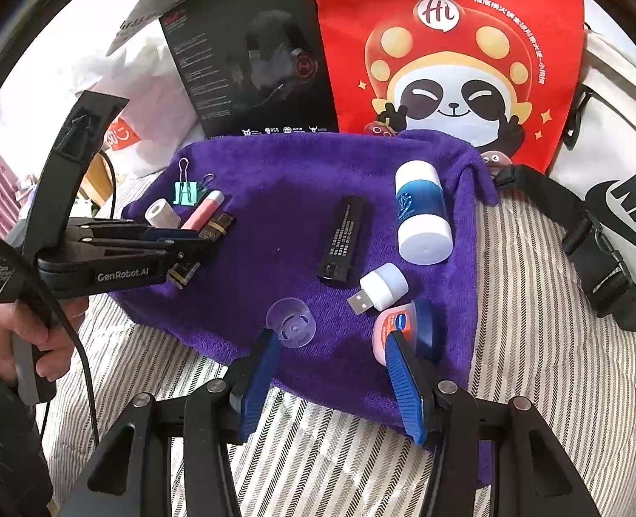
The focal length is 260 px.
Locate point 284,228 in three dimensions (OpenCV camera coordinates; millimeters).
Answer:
(-28, -25, 213)

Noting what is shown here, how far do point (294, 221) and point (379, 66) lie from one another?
0.516 feet

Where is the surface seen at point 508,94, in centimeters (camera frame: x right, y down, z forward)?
(15.4, -14.0, 14.1)

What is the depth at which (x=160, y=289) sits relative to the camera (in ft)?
0.67

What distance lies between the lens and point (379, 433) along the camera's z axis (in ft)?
0.39

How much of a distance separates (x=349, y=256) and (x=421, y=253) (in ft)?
0.15

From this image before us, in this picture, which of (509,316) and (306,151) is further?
(306,151)

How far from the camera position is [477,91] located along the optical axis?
0.15 metres

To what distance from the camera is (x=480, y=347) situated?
0.435 feet

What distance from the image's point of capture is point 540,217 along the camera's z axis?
175mm

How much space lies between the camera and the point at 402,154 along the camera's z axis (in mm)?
205

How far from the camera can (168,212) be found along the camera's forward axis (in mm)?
235

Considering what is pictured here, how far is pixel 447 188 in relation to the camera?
186 mm

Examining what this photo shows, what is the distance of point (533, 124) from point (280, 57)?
0.25 m

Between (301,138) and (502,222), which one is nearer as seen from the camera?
(502,222)

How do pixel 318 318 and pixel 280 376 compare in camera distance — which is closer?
pixel 280 376

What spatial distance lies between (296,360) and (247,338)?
0.04 metres
